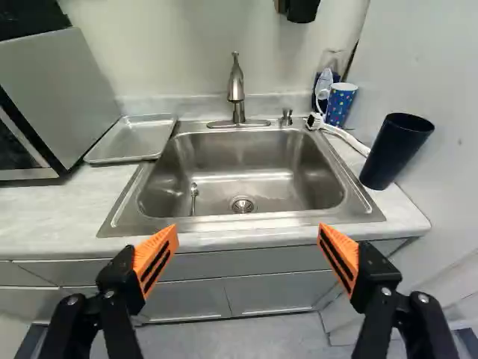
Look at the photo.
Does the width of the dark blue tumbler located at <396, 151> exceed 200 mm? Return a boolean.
False

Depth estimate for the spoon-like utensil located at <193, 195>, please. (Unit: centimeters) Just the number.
72.6

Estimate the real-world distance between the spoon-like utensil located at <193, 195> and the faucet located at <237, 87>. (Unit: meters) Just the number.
0.439

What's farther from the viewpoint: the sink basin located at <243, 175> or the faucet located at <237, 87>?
sink basin

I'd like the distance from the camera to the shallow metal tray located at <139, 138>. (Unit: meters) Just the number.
0.648

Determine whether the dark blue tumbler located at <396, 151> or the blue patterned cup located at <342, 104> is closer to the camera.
dark blue tumbler

